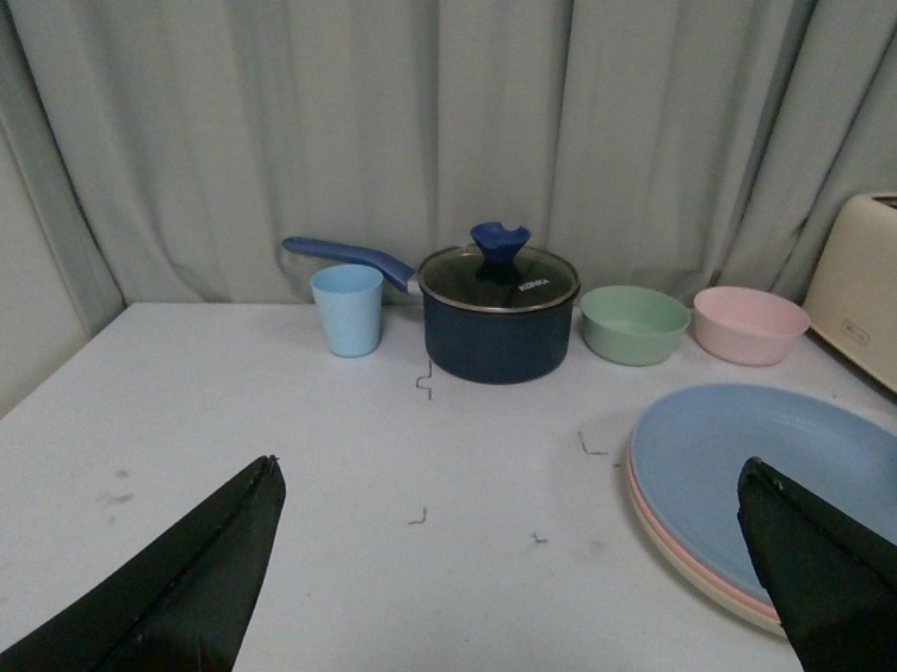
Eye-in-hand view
Relative to the TCP, is the beige plate located at (712, 590) off to the right? Write 1 for yes and 0 for no. Answer: 1
Need depth of the beige plate located at (712, 590) from the camera. Give it in centimetres. Use a full sentence. Answer: The image puts the beige plate located at (712, 590) at a depth of 33.9 cm.
Work out how far the pink plate located at (677, 550) is from the camera's viewpoint. Give it in centimetres. Use a full sentence. Answer: The pink plate located at (677, 550) sits 36.1 cm from the camera.
Where is the pink plate located at (677, 550) left-right relative to the gripper fingers, and how far (centimetres)? Use a full sentence. Answer: The lateral shift required before the jaws line up with the pink plate located at (677, 550) is 14.0 cm right.
